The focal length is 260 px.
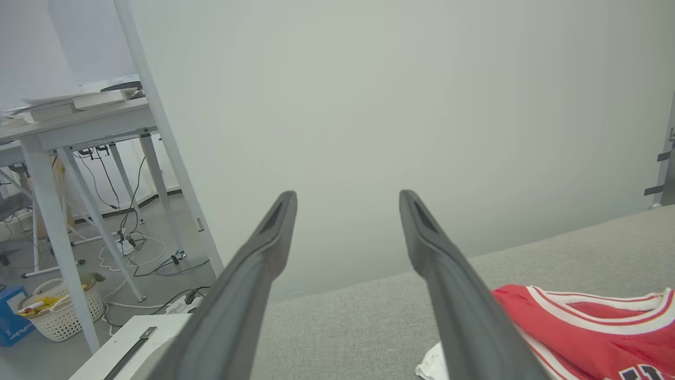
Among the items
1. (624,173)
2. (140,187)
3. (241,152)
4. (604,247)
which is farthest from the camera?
(140,187)

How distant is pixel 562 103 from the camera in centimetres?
55.9

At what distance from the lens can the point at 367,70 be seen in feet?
1.710

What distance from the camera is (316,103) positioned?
1.759ft

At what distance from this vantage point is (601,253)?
1.231ft

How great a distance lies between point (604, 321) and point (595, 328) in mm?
14

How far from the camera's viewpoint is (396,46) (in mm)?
510

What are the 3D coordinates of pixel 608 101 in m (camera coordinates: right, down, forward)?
(0.631, -0.184, 0.562)

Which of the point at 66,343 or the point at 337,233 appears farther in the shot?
the point at 66,343

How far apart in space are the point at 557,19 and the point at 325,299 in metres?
0.714

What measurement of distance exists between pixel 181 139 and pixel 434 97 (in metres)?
0.549

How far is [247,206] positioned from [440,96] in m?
0.496

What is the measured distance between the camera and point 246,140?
55.4 centimetres

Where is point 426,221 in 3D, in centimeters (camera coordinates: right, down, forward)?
(3.0, 1.4, 8.7)

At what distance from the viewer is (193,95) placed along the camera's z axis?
1.709 feet

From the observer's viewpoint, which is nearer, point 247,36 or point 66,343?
point 247,36

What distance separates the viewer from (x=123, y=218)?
7.444 feet
